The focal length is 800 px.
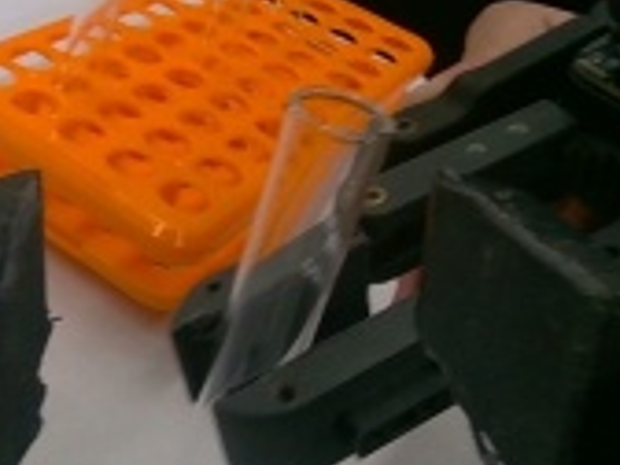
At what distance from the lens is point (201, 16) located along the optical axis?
37.2 centimetres

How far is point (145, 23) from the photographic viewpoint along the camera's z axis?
1.165ft

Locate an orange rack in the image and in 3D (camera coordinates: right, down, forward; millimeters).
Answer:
(182, 112), at (-49, -46, 305)

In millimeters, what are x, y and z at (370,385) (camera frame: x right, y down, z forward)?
(9, 24, 130)

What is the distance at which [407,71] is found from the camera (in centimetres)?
40.5

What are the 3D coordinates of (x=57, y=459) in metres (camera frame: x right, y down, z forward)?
(-0.074, 0.067, 0.228)

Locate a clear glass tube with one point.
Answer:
[286,278]

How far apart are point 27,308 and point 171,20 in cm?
29.4

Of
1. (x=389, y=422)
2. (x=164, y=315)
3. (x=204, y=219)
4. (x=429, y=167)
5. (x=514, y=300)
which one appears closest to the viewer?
(x=514, y=300)

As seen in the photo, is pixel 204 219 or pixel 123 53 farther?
pixel 123 53

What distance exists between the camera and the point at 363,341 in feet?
0.432

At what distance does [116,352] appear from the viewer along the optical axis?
0.875ft

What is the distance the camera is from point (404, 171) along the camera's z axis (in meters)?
0.161

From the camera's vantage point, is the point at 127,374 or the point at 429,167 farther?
the point at 127,374

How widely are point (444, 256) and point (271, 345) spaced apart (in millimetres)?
42

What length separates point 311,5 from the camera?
43.1cm

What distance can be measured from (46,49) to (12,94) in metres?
0.040

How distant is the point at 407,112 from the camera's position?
0.569 feet

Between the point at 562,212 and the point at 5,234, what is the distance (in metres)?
0.127
